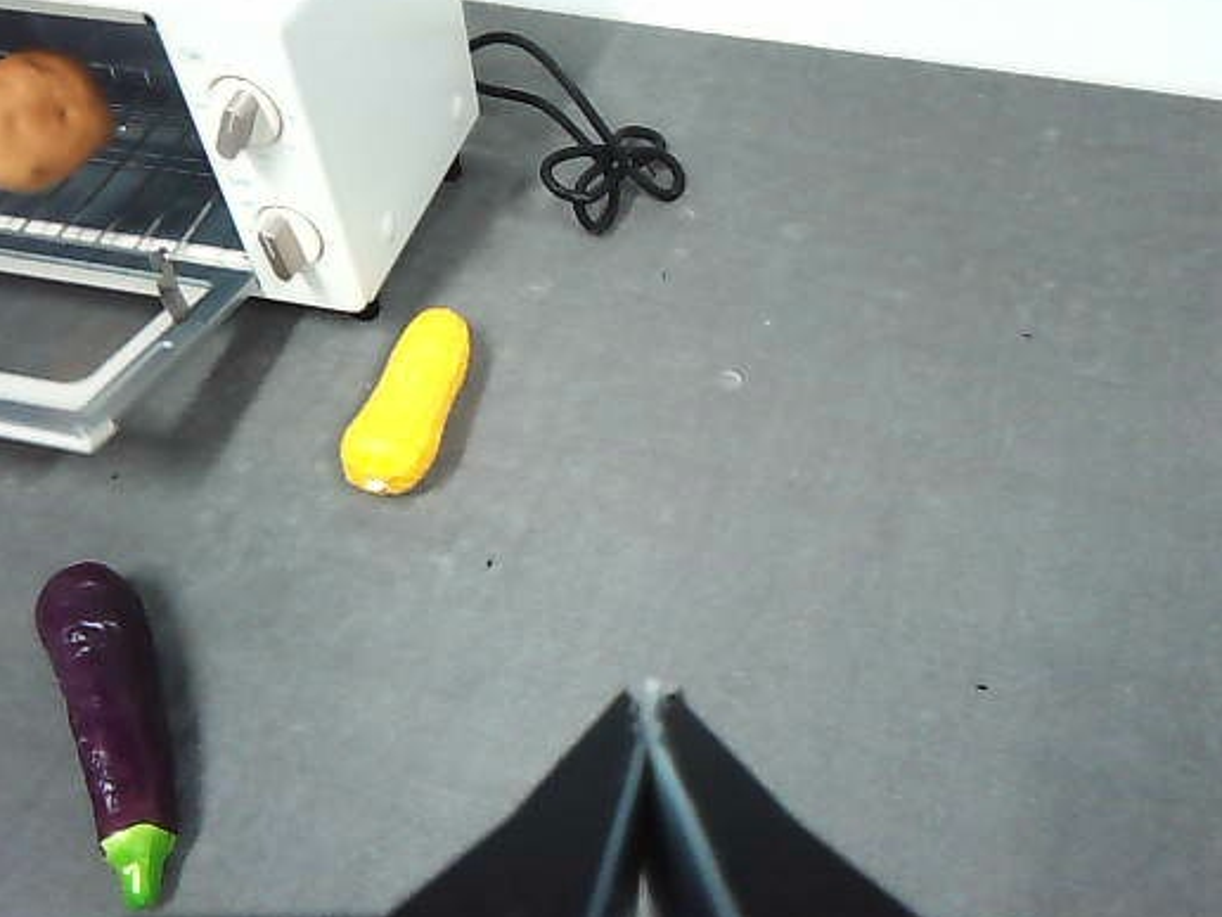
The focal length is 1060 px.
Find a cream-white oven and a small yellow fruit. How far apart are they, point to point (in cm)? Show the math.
Cream-white oven: at (365, 67), depth: about 55.7 cm
Small yellow fruit: at (408, 394), depth: about 56.4 cm
Difference across the image: about 17.0 cm
Depth difference = 56.4 - 55.7 = 0.7 cm
Total distance = sqrt(difference across the image^2 + depth difference^2) = sqrt(17.0^2 + 0.7^2) = 17.0 cm
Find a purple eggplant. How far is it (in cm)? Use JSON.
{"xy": [105, 695], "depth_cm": 46.3}
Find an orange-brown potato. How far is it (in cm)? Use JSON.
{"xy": [24, 119], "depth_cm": 54.7}
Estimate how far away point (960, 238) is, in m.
0.685
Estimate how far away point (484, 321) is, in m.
0.645
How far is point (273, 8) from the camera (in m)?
0.477
